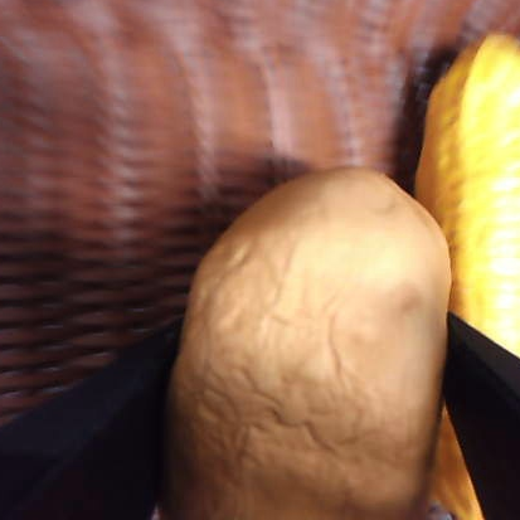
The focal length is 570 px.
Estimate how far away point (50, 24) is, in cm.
16.1
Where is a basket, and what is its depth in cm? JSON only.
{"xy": [98, 116], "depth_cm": 16.9}
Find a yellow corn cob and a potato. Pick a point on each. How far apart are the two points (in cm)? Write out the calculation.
Yellow corn cob: pixel (490, 174), depth ≈ 15.9 cm
Potato: pixel (302, 393), depth ≈ 8.9 cm
Offset in the image plane ≈ 6.4 cm
Depth offset = 15.9 − 8.9 = 7.0 cm
Total distance = √(offset in the image plane² + depth offset²) = √(6.4² + 7.0²) = 9.5 cm
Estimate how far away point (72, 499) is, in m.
0.080
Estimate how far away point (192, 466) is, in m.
0.094
